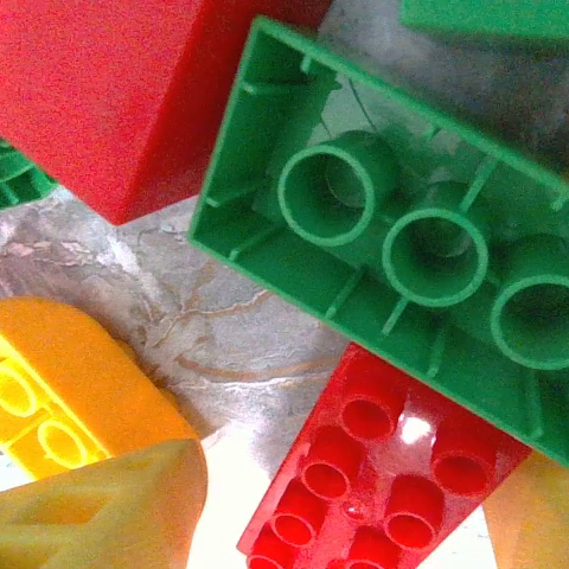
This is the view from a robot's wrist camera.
Operator: Assuming the green brick @ 453,273 stays put, should the red brick @ 370,486 be carried down or up in the picture to reach it? Format: JSON
Robot: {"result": "up"}
Operator: Would the green brick @ 453,273 require a move to the left to line up with the stationary gripper? Format: JSON
Robot: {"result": true}
